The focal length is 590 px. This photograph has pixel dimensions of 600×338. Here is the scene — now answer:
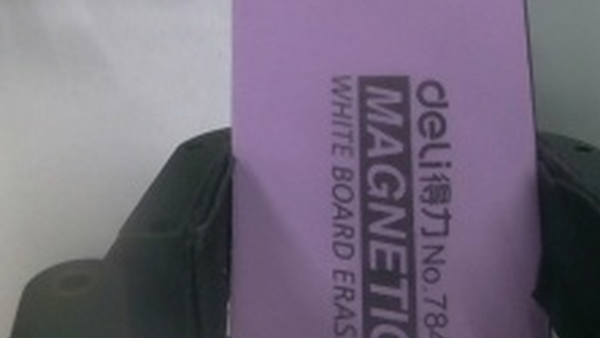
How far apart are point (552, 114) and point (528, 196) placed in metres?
0.07

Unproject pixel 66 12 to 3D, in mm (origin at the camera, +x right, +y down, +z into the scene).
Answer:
(-118, -80, 299)

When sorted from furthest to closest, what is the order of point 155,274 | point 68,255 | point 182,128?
point 182,128, point 68,255, point 155,274

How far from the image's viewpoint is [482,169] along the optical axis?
8.8 centimetres

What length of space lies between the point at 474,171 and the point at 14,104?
235mm

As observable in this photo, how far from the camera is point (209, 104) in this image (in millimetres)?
266

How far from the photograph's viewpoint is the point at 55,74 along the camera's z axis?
27.4 centimetres

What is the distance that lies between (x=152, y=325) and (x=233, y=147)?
3.0 centimetres

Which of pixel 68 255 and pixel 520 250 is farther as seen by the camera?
pixel 68 255

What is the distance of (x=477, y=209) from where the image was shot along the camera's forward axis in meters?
0.09

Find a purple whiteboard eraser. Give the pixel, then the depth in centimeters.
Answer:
[385,166], 8.9 centimeters

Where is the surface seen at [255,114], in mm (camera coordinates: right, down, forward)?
(-7, -9, 92)

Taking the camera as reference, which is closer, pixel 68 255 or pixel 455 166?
pixel 455 166

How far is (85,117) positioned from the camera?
10.22 inches

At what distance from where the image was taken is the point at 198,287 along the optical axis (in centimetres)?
7.4

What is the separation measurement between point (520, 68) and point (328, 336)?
5.0 cm

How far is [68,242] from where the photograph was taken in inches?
8.84

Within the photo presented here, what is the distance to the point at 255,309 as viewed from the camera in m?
0.09
